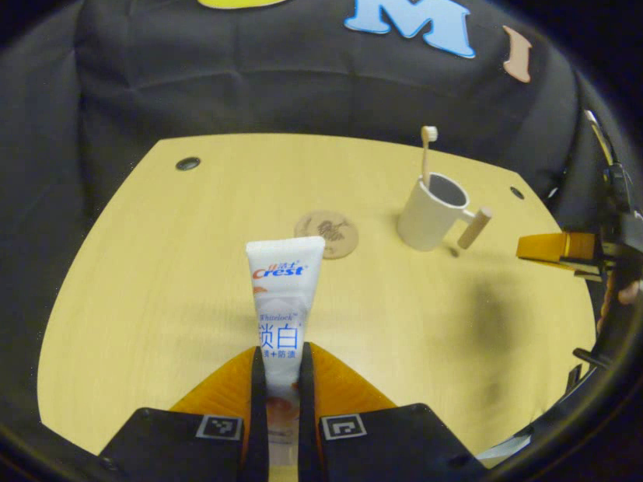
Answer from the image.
From the camera, how far is the spot at pixel (378, 188)?
A. 255 mm B. 454 mm
Answer:
B
Find out if the desktop at (165, 287) is farther than 430 mm from the camera
A. No B. Yes
Answer:
A
Is the cup at (429, 218) nearer the camera than the coaster at (330, 233), or is it the reverse?
A. the cup B. the coaster
Answer:
A
Let me know the depth of the spot at pixel (277, 354).
A. 118 mm B. 69 mm C. 41 mm D. 200 mm
Answer:
A
If you measured from the camera, how much farther would the spot at pixel (241, 190) be than the spot at pixel (120, 298)?
A. 161 mm B. 110 mm
Answer:
A
Estimate the real-world distance between the desktop at (165, 287) and the cup at (429, 218).
A. 622 mm B. 365 mm
Answer:
B
How far away from the viewer does the spot at pixel (246, 282) sit?
A. 626 mm B. 1318 mm C. 297 mm D. 2774 mm
Answer:
C
